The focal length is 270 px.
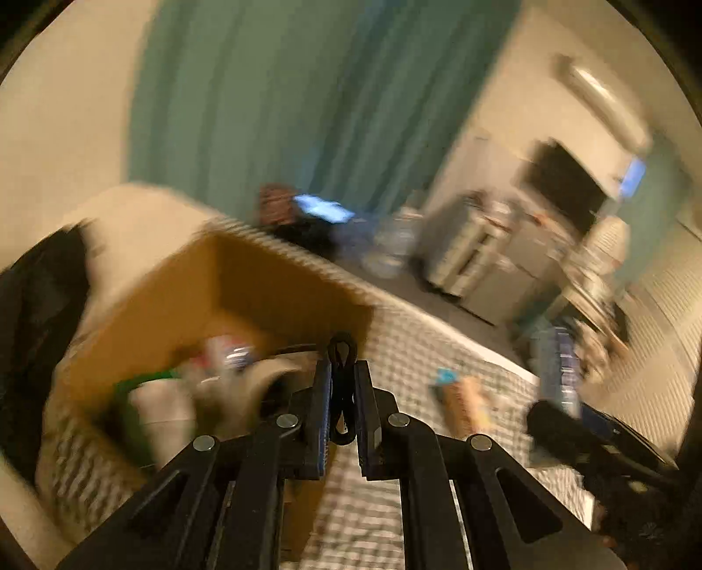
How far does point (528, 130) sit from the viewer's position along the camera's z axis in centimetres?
126.2

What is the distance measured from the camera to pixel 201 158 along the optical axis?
2.587 feet

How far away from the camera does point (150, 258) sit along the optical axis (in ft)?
1.25

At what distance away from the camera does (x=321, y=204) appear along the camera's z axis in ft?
6.93

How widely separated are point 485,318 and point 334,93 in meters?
1.98

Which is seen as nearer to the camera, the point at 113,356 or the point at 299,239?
the point at 113,356

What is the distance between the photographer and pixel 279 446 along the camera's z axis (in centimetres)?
6.5

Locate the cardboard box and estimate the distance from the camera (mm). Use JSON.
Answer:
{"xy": [228, 298], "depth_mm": 353}

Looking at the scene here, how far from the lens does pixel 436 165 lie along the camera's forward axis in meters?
1.70

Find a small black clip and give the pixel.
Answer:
(342, 386)

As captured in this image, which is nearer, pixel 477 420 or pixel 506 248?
pixel 477 420

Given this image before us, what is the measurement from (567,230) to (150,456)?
2448 mm

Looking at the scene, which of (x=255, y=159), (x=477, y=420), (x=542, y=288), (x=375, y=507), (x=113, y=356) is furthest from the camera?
(x=542, y=288)

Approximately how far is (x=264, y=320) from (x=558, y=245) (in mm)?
1856

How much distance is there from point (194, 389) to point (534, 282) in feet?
6.42

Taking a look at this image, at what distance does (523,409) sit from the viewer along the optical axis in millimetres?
424

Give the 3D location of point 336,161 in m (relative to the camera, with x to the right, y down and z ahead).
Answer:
(-0.038, -1.063, 1.873)

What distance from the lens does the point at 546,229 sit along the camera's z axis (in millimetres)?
1386

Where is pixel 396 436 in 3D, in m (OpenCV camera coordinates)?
(0.016, 0.040, 0.071)
